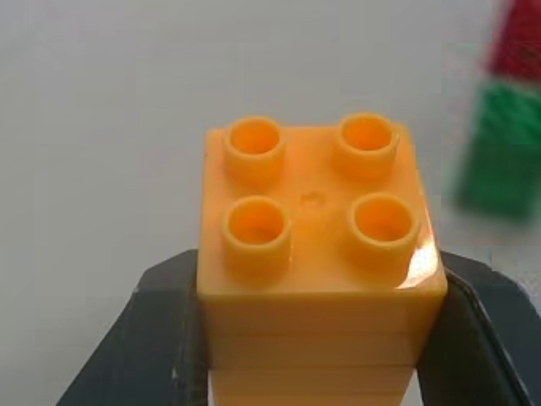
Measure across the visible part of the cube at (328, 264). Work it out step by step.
Physical size ≈ 3.2 cm
Endpoints: (199, 264), (441, 264)
Size in pixels = 441 - 199 = 242 px
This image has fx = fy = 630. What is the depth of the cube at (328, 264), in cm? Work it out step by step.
Distance from the camera = focal length · physical size / size in pixels = 630 · 3.2 / 242 = 8.3 cm
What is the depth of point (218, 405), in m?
0.102
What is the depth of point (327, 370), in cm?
9.3
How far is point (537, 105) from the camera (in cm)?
24.4
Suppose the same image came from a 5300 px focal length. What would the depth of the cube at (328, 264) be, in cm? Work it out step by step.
Distance from the camera = focal length · physical size / size in pixels = 5300 · 3.2 / 242 = 70.1 cm
